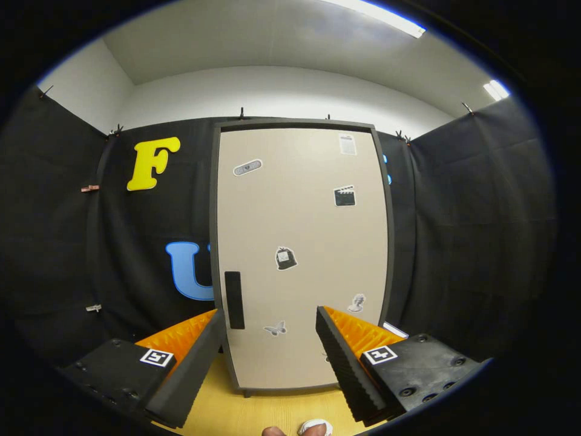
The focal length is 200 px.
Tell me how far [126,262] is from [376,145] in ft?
3.439

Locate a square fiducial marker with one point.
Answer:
[157, 357]

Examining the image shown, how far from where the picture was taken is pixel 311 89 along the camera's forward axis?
0.989 m

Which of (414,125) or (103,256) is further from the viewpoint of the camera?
(414,125)

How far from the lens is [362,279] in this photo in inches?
14.12

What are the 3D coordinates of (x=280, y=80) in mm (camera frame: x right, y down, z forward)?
(-33, -993, 960)

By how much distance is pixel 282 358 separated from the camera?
1.110 feet

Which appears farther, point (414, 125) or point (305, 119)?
point (414, 125)

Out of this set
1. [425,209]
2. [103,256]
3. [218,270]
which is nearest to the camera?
[218,270]

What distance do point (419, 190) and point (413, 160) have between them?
223 millimetres

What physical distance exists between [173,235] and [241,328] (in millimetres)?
587

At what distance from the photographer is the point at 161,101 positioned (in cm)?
82.0

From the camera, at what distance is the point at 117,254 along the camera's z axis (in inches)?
25.08

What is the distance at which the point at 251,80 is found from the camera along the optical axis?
3.045ft

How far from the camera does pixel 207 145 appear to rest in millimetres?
810

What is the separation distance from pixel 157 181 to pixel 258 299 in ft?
2.509

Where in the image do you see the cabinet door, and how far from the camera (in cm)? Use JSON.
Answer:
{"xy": [302, 254], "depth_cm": 35.5}

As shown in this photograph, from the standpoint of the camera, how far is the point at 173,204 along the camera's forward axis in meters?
0.748

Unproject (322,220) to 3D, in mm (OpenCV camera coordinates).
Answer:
(59, 5, 364)
